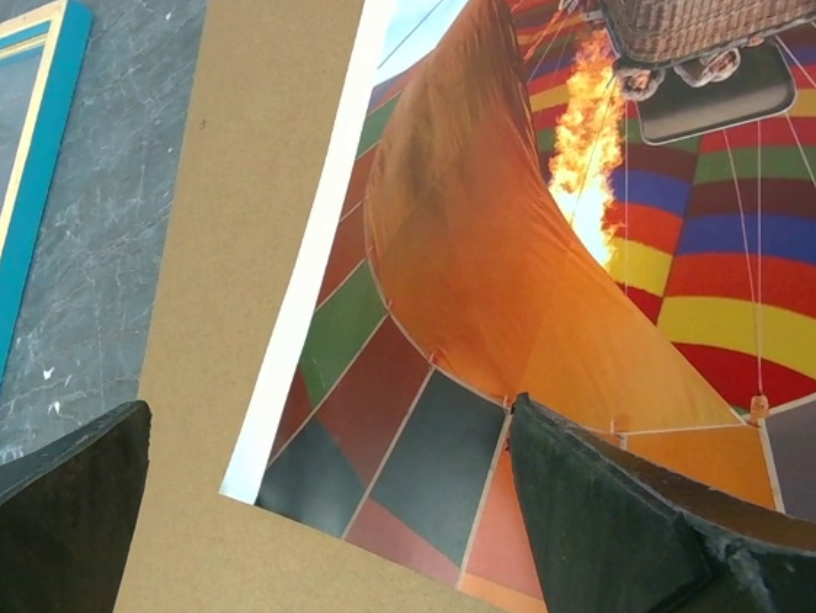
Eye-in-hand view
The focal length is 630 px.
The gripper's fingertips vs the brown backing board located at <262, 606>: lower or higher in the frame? Higher
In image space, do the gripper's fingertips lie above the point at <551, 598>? Yes
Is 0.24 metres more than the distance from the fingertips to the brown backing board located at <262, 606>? Yes
